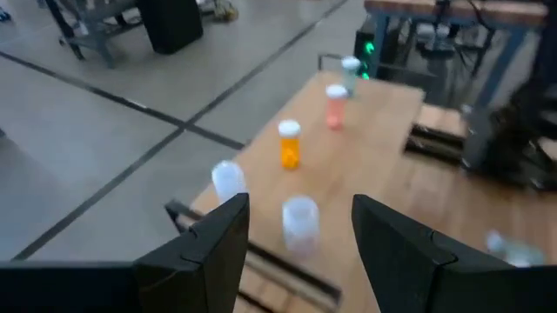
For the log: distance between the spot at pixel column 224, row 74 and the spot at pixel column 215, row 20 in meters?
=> 1.55 m.
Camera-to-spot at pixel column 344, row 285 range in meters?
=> 0.26 m.
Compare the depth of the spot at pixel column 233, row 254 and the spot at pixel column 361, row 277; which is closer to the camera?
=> The spot at pixel column 233, row 254.
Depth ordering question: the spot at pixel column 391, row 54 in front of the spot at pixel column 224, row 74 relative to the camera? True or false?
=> True.
